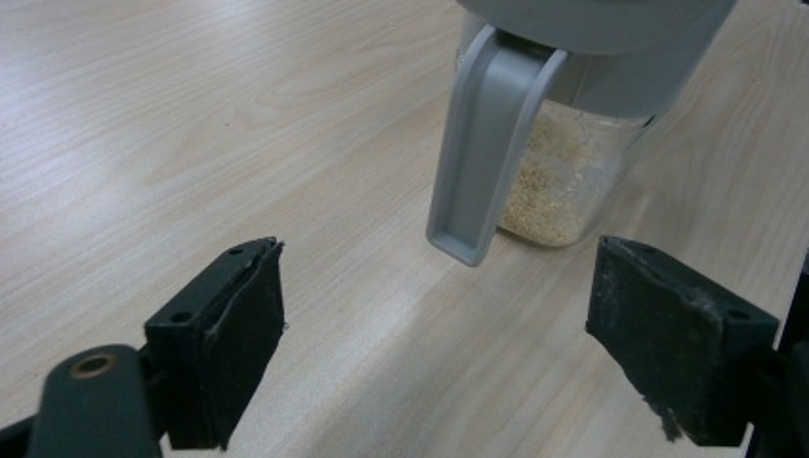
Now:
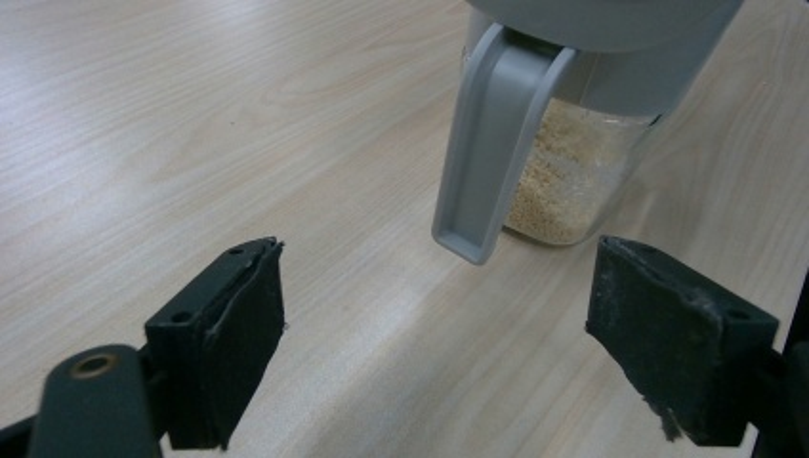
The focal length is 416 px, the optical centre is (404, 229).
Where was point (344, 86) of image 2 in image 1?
[339, 88]
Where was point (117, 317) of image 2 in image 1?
[111, 320]
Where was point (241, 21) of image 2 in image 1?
[236, 23]
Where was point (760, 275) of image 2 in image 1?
[754, 276]
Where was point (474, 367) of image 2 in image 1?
[469, 369]
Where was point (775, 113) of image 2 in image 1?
[769, 113]
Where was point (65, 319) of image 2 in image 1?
[58, 322]
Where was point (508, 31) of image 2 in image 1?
[500, 33]
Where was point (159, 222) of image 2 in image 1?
[153, 224]
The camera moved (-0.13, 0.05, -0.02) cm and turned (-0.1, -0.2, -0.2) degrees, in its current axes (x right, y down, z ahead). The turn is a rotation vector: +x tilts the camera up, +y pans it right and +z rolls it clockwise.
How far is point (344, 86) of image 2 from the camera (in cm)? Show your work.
Match in image 1: (339, 88)
Lens distortion: small
Without the rotation = (339, 88) rotated by (0.1, 0.2, 0.2) degrees = (341, 87)
Parallax in x = 341 - 344 = -3 px, too small to triangulate
Depth ≈ 24.6 cm
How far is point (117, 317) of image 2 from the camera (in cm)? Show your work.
Match in image 1: (111, 320)
Lens distortion: small
Without the rotation = (111, 320) rotated by (0.1, 0.2, 0.2) degrees = (113, 318)
Parallax in x = 113 - 117 = -4 px, too small to triangulate
Depth ≈ 14.8 cm
